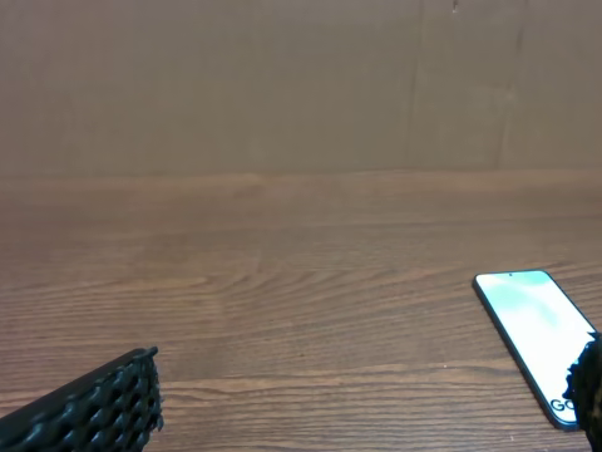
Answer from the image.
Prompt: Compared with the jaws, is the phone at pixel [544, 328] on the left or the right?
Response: In the photo, the phone at pixel [544, 328] is found to the right of the gripper.

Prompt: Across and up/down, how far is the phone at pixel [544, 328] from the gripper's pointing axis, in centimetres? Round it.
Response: To center the phone at pixel [544, 328] on the tool axis, the gripper moves 15 centimetres to the right and 15 centimetres down.

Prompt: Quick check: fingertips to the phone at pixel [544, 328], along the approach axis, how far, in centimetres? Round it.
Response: Only counting the approach direction, the phone at pixel [544, 328] is forward of the fingertip plane by 19 centimetres.

